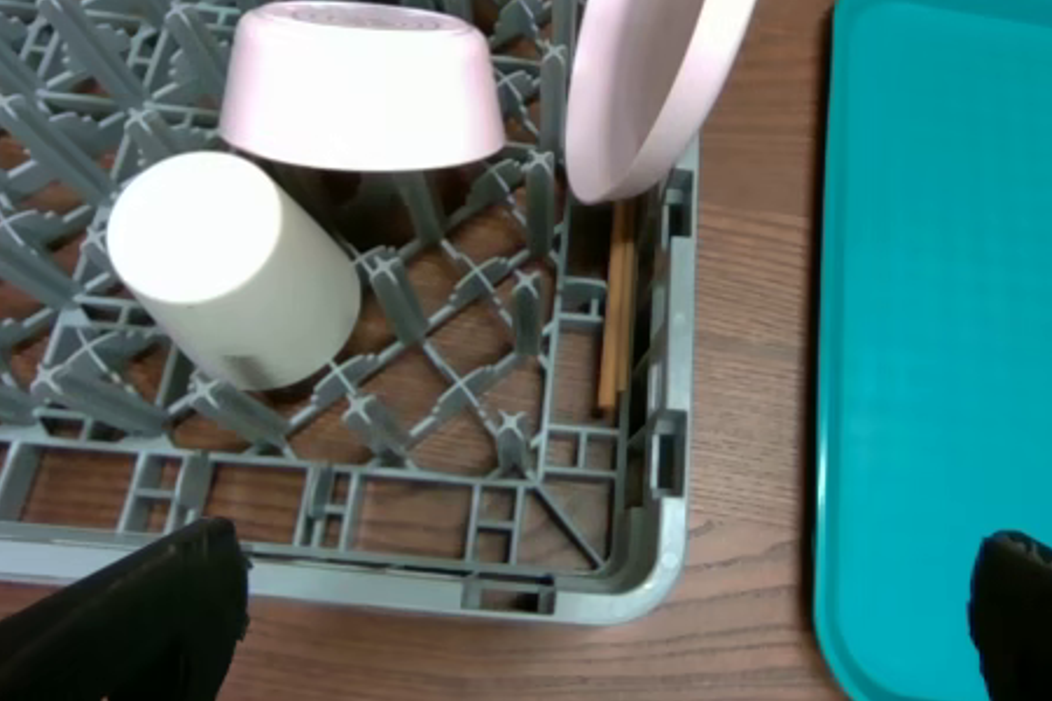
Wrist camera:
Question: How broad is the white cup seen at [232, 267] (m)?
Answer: 0.059 metres.

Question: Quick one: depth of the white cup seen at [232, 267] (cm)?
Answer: 25.1 centimetres.

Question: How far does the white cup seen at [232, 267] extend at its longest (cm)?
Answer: 10.0 centimetres.

